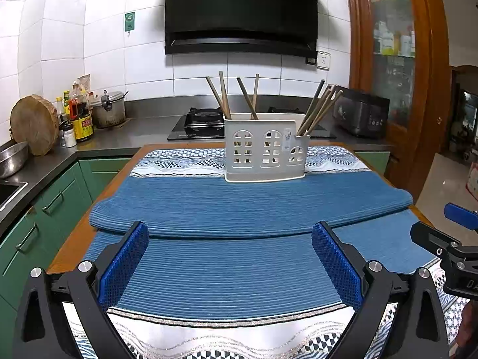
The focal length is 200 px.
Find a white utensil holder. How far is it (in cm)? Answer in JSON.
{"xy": [264, 149], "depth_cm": 42.3}
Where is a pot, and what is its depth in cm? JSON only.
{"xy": [108, 113], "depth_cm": 95.3}
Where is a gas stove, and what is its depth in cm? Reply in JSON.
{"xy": [199, 124], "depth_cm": 93.1}
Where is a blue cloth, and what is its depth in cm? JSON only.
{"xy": [176, 207], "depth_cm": 37.0}
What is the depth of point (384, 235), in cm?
28.3
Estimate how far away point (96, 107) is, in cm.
90.5
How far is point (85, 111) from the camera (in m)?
0.804
